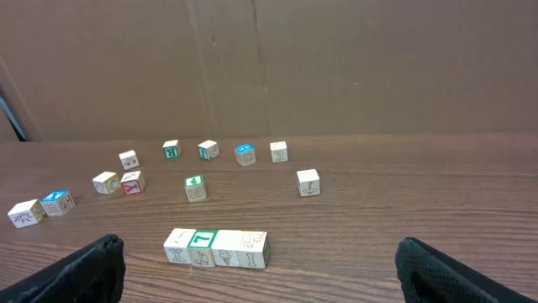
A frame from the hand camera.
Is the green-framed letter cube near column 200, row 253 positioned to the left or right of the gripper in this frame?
Left.
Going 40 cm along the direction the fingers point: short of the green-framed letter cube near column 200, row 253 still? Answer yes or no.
No.
